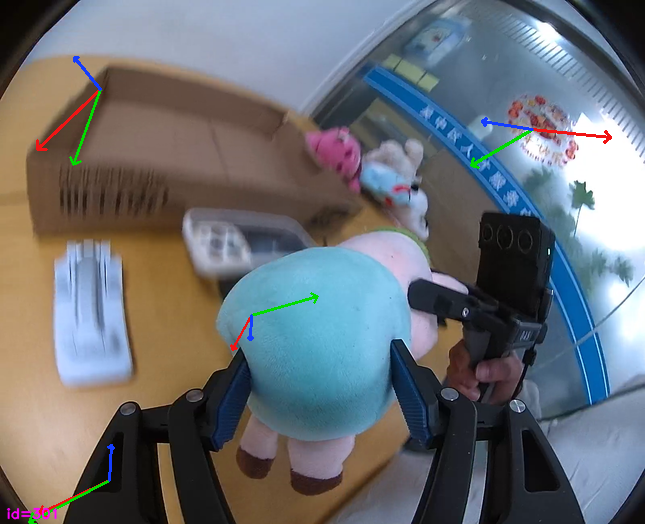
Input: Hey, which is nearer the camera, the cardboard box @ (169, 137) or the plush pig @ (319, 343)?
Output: The plush pig.
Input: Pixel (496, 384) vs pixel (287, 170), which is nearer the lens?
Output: Pixel (496, 384).
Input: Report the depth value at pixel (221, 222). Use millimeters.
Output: Roughly 226 mm.
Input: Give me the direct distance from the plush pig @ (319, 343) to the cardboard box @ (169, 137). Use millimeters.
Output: Roughly 409 mm.
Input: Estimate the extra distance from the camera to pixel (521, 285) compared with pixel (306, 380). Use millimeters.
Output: Roughly 67 mm.
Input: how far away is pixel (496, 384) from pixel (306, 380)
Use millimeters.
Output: Roughly 199 mm.
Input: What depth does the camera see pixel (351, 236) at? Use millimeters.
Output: Roughly 514 mm.
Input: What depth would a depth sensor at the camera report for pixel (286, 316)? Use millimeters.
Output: Roughly 95 mm.
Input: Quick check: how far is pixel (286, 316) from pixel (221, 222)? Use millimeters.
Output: Roughly 172 mm.
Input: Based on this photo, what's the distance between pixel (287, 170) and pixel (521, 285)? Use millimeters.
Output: Roughly 468 mm.
